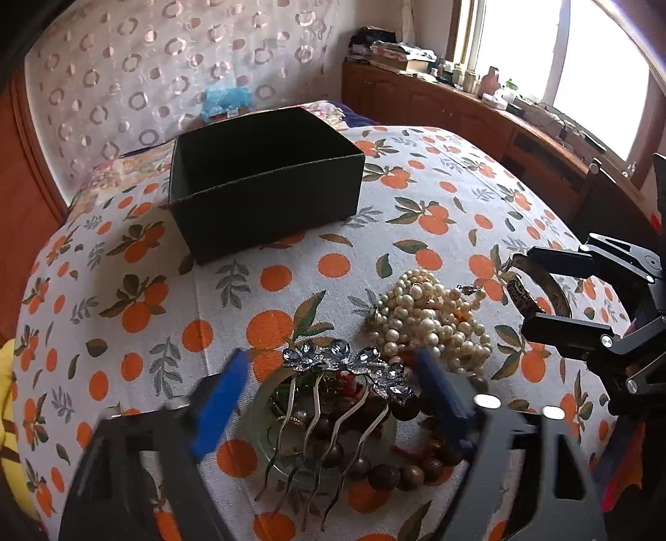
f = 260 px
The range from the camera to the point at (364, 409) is 104mm.
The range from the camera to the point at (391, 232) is 194mm.
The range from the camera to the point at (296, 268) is 168mm.
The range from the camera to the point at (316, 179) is 154mm.
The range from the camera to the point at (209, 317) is 143mm.
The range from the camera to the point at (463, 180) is 259mm.
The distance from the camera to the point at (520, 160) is 872mm.
